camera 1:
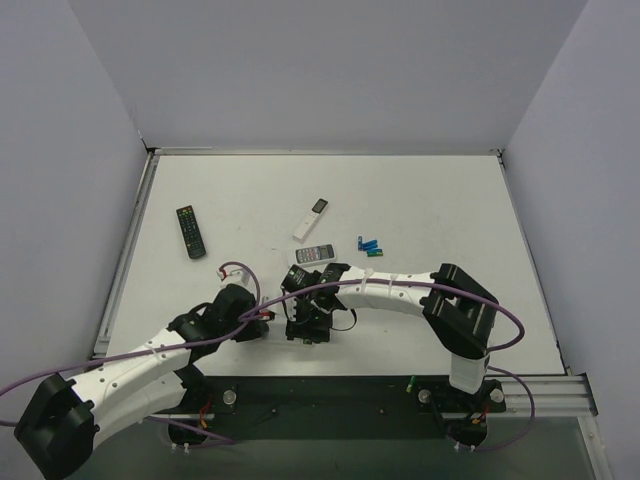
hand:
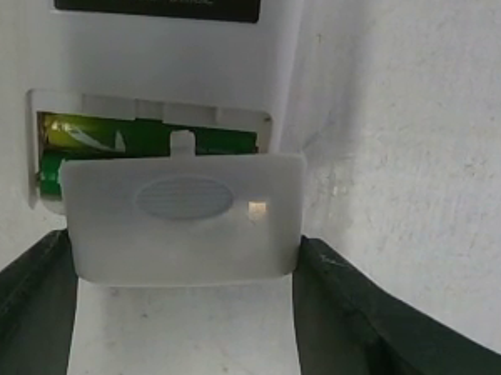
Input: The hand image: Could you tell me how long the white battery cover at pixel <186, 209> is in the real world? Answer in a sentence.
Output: That's around 1.9 inches.
